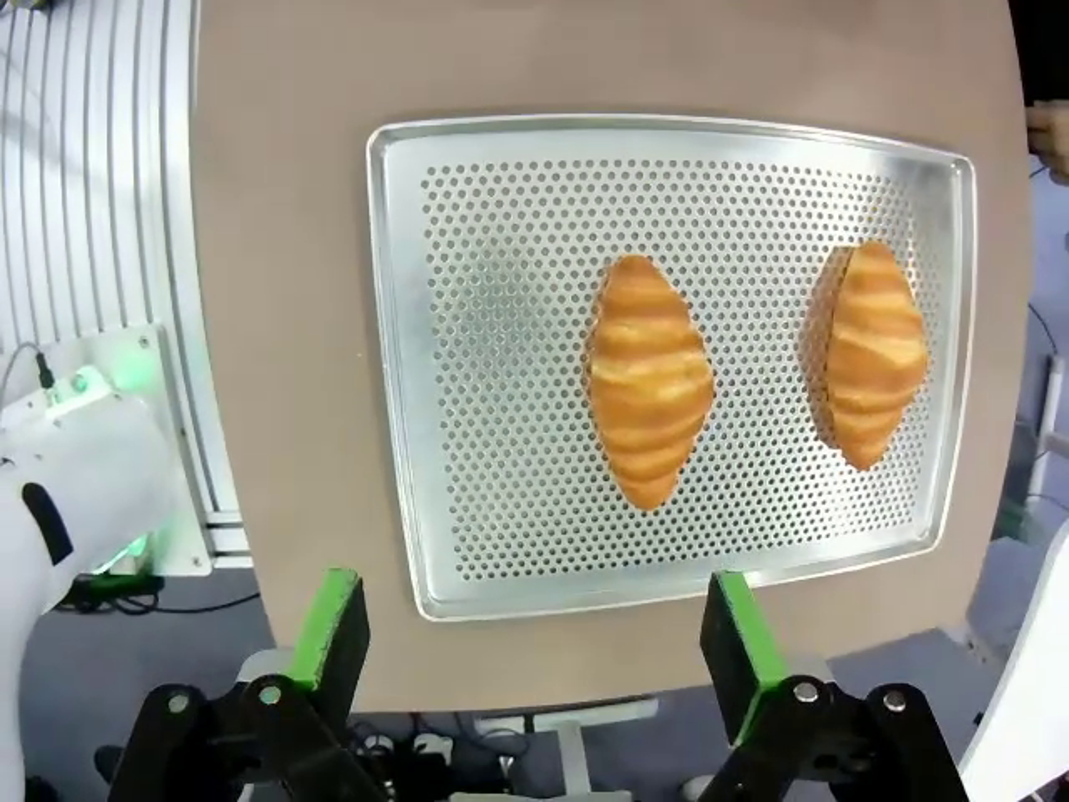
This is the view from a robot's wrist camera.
[request] Looking at the picture, what's the actual width of the croissant at pixel column 652, row 375? Give it in m. Return JSON.
[reply] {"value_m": 0.069}
[request] how big is the croissant at pixel column 652, row 375 lengthwise
Give it in m. Return JSON.
[reply] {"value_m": 0.143}
